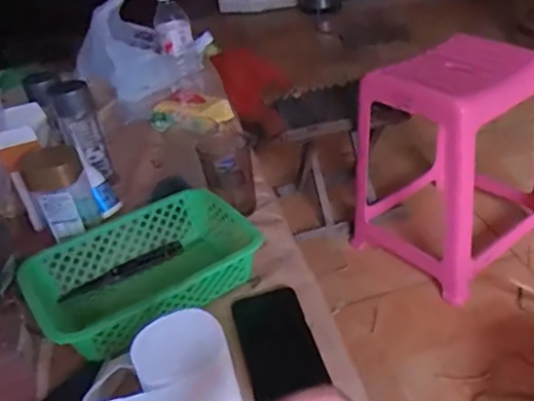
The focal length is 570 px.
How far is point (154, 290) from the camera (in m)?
0.67
